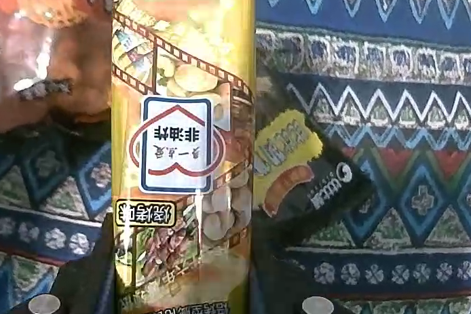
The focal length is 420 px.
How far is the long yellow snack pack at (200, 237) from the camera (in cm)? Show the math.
Actual span ≈ 3.3 cm
Endpoints: (115, 237), (250, 238)
Apparent span = √((250 − 115)² + (238 − 237)²) = 135 px
Depth = focal length × actual span / apparent span = 420 × 3.3 / 135 = 10.3 cm
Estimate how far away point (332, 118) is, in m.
0.228
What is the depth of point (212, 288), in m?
0.095
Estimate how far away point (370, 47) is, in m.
0.238
